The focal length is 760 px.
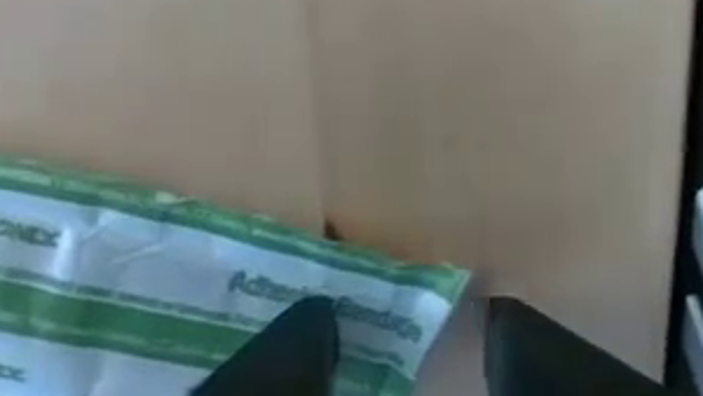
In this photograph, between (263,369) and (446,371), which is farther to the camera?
(446,371)

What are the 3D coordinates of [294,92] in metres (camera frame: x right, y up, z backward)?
(-0.007, 0.013, -0.091)

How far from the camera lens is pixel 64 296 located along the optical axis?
95mm

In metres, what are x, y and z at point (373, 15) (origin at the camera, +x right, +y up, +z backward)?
(0.003, 0.021, -0.089)

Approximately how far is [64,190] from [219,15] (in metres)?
0.028

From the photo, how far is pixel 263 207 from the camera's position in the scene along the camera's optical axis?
95mm

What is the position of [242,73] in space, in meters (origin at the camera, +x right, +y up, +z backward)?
(-0.013, 0.015, -0.089)

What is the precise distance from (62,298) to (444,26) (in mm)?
58

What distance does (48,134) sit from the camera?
0.289 ft

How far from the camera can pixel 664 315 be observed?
110mm

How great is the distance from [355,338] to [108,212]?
0.036 metres

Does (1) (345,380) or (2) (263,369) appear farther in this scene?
(1) (345,380)

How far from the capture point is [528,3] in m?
0.091

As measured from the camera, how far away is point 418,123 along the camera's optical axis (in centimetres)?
9.4

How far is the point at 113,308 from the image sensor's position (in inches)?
3.78

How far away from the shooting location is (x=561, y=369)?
0.267ft

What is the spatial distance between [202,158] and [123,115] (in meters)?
0.010

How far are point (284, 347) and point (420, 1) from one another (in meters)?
0.043

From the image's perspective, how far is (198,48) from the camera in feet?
0.287

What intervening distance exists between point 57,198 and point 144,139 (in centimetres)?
1.3

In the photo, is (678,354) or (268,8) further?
(678,354)
